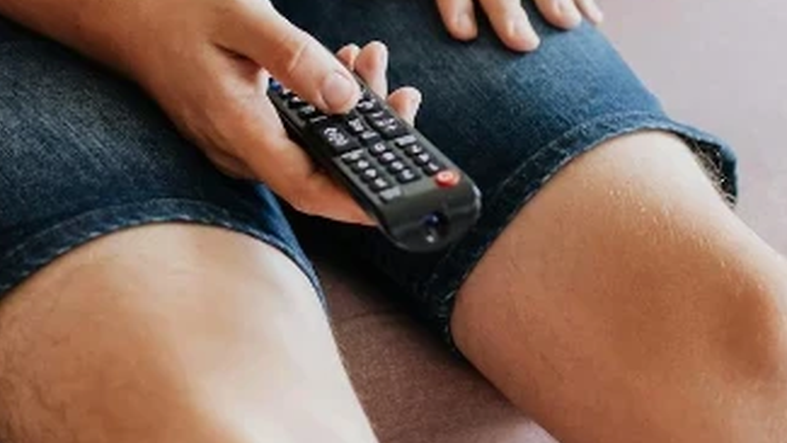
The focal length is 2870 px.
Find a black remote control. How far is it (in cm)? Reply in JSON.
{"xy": [386, 170], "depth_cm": 116.8}
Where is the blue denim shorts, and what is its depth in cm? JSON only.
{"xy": [76, 139], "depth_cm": 123.7}
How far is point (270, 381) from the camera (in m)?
1.14
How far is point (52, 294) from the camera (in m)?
1.18
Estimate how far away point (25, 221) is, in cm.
120.0
